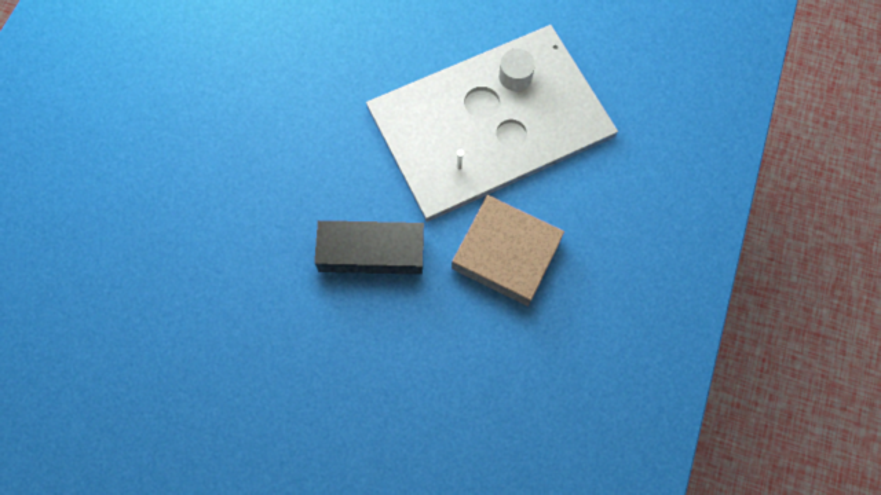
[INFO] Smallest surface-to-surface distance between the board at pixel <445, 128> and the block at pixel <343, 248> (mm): 11
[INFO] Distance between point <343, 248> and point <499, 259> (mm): 141
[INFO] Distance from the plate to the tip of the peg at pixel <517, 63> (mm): 24
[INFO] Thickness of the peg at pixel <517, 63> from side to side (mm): 34
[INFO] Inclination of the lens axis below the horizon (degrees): 71
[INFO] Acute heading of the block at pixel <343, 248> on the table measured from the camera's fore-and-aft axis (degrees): 89
